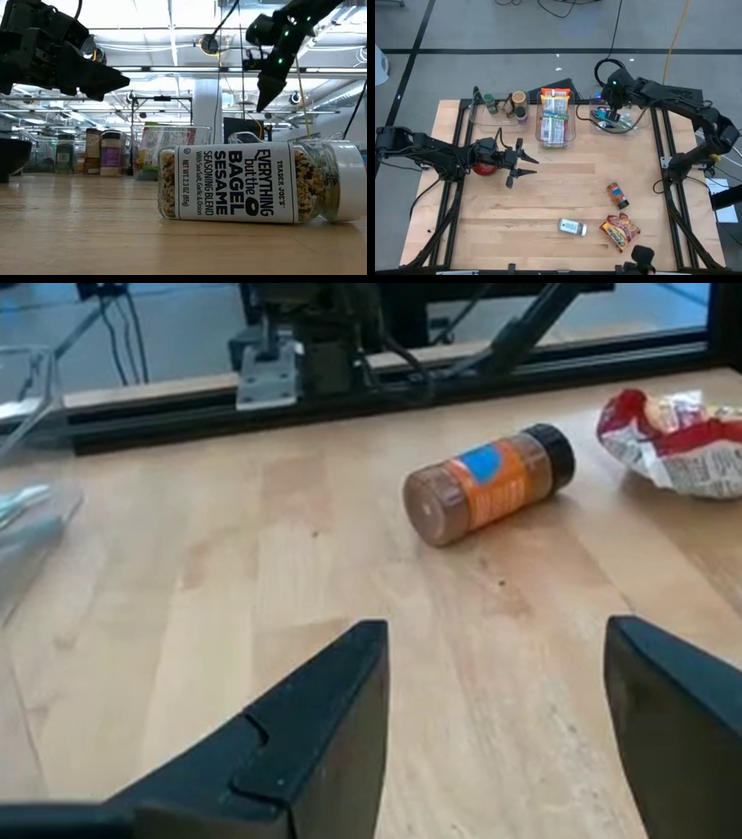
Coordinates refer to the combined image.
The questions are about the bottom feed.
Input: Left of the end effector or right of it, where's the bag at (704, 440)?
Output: Right
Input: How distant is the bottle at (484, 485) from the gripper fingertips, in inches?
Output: 12.3 in
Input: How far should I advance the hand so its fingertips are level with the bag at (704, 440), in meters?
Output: 0.288 m
